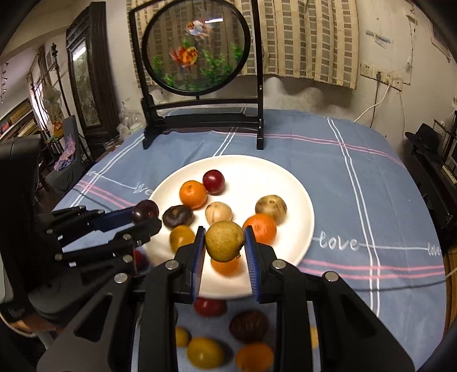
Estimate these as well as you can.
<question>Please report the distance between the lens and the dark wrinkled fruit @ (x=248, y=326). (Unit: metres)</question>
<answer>Roughly 0.140 m</answer>
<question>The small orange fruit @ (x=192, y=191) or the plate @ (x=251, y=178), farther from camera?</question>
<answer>The plate</answer>
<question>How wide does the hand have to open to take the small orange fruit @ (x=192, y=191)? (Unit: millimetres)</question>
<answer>Roughly 45 mm</answer>
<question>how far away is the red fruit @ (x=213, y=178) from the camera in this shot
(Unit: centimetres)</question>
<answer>Roughly 28.8 cm</answer>
